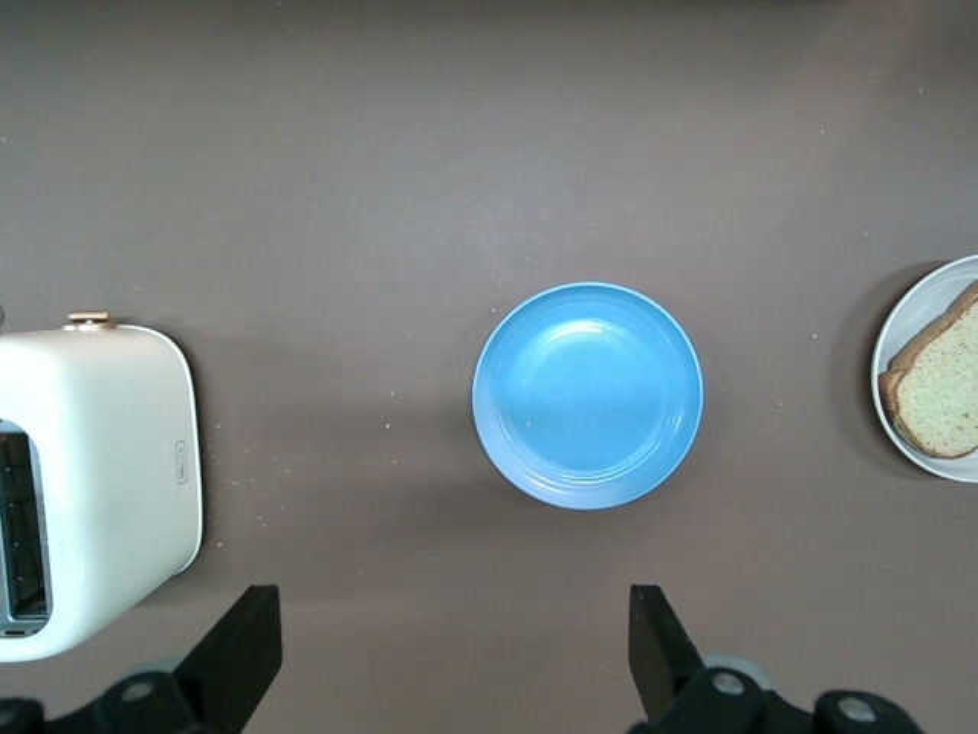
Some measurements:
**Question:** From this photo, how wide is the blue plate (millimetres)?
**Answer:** Around 198 millimetres, I'd say.

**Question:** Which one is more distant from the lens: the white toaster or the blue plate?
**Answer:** Looks like the blue plate.

